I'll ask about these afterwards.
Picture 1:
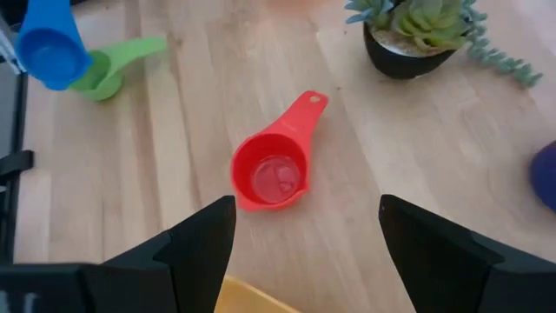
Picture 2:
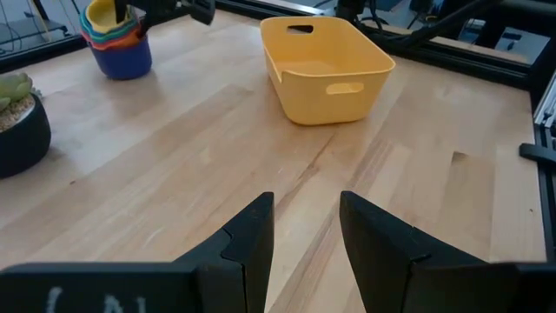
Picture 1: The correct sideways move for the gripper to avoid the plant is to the left.
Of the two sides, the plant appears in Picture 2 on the left.
